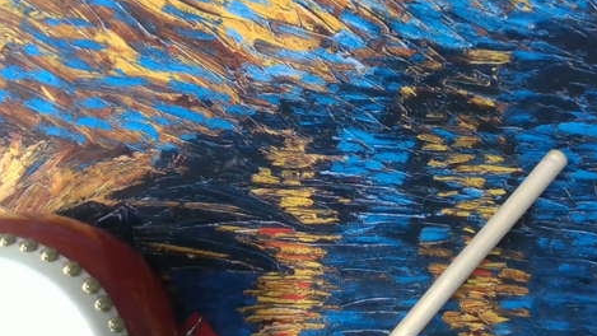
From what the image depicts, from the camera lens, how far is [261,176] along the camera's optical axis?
42.2 cm

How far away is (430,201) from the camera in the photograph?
1.367 ft

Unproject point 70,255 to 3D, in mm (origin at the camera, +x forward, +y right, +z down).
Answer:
(325, -126, 48)

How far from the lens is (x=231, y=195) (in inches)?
16.61

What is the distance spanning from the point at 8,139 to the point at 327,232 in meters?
0.239

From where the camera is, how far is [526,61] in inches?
16.44

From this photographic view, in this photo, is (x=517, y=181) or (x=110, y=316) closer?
(x=110, y=316)

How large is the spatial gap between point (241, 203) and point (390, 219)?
11.0 centimetres

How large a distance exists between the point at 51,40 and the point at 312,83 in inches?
7.48

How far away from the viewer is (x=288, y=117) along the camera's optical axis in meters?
0.423

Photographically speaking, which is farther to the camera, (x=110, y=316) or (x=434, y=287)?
(x=434, y=287)

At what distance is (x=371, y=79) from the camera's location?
421 mm

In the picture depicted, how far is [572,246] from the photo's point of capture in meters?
0.412

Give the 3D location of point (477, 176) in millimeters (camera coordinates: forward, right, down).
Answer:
(416, 132, 6)

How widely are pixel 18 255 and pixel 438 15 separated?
31.6 cm

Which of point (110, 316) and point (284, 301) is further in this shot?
point (284, 301)

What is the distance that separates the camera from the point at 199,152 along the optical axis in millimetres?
424

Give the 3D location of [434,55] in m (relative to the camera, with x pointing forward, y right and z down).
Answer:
(0.421, 0.100, -0.083)

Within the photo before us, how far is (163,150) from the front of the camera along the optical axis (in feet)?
1.393

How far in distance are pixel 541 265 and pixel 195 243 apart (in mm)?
254

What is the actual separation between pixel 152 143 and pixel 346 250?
0.162 m
